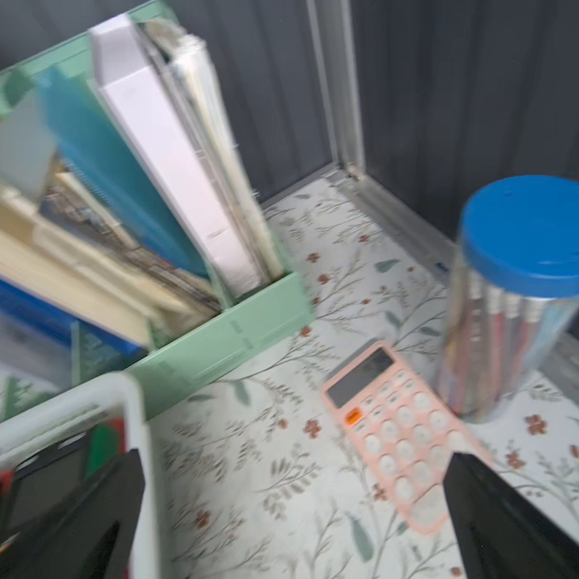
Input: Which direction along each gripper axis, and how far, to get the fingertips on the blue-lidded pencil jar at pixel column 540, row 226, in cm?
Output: 12.0 centimeters right, 4.0 centimeters up, 9.5 centimeters forward.
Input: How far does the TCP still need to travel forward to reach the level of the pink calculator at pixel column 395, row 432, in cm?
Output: Approximately 15.5 centimeters.
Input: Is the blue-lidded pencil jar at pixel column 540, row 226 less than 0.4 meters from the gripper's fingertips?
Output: Yes.
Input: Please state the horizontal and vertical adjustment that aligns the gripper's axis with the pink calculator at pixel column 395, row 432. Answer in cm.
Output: 9.1 centimeters right, 16.5 centimeters down.
